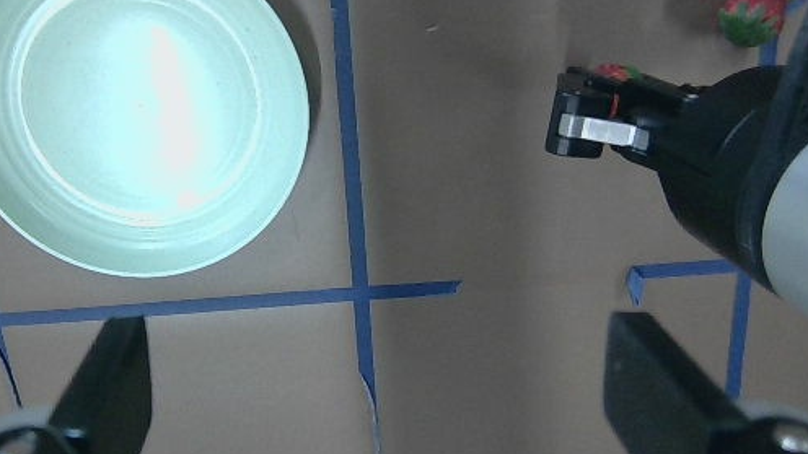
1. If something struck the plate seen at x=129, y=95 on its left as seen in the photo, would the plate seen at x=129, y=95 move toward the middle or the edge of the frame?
the middle
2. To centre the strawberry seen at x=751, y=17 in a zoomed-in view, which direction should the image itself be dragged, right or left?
left
